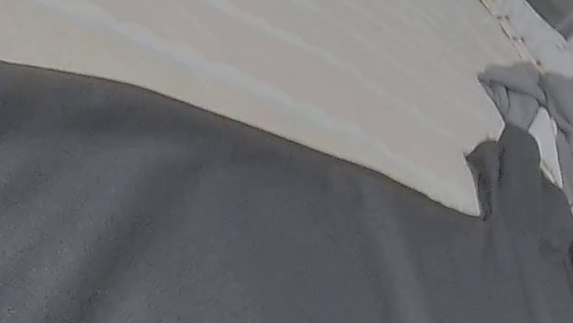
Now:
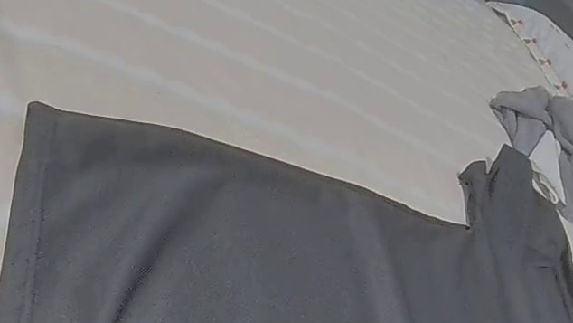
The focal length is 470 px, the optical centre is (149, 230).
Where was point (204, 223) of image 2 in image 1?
[175, 227]
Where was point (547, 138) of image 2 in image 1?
[542, 117]
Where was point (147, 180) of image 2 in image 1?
[85, 161]
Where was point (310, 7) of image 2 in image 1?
out of view
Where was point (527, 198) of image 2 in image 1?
[537, 184]
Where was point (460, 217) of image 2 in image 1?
[474, 207]
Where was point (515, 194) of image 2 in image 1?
[525, 179]
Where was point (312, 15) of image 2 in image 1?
out of view
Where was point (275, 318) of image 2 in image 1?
out of view
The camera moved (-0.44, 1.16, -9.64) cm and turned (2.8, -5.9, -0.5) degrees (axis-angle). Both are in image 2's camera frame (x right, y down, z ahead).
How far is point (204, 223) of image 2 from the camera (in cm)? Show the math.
In image 1: (175, 227)
Lens distortion: small
With the camera's turn undone = (175, 227) rotated by (-2.8, 5.9, 0.5) degrees = (224, 251)
Shift in y = 251 − 223 = 28 px
Pixels from centre = 251 − 230 = 21 px
Depth = (focal length × move down − pixels from centre × move ahead) / shift = (470 × 1.16 − 21 × (-9.64)) / 28 = (545.2 − (-202.44)) / 28 = 747.64 / 28 = 26.7 cm
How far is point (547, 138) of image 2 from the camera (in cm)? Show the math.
In image 1: (542, 117)
Lens distortion: too large to triangulate
Depth ≈ 54.1 cm
